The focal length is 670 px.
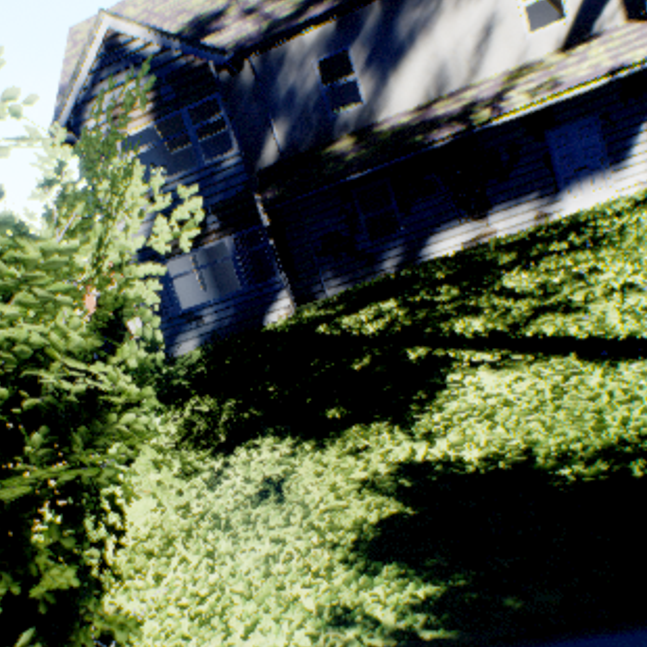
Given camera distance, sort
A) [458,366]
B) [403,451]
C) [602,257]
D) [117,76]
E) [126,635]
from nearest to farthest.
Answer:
[126,635] < [403,451] < [458,366] < [602,257] < [117,76]

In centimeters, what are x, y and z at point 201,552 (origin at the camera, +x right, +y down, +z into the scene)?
(-154, 285, 790)

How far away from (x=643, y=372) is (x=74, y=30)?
877 inches

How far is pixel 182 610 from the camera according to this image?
683 centimetres

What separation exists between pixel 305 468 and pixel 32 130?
6.19 meters

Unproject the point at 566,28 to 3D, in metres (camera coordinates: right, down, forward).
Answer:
(5.61, -7.00, 18.46)

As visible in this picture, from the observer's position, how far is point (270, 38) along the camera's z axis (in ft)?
60.8

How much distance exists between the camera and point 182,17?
2114cm

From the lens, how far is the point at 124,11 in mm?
23087

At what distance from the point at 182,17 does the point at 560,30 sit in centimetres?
1056

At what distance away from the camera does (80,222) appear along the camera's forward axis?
12.5 feet

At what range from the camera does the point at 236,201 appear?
18.3 metres

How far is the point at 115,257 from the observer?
3501 millimetres

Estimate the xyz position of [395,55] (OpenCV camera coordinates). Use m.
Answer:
(1.61, -6.77, 18.70)

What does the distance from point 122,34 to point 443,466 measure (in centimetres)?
1487

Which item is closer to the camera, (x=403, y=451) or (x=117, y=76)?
(x=403, y=451)

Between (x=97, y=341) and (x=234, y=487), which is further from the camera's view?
(x=234, y=487)

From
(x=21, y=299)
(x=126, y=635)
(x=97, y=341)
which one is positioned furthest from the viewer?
(x=97, y=341)

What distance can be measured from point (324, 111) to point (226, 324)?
6264 millimetres

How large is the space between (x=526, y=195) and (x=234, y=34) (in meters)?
8.99

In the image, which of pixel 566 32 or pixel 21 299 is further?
pixel 566 32

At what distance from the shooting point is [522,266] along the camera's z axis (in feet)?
50.0

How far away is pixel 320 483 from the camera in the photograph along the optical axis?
8.73 meters
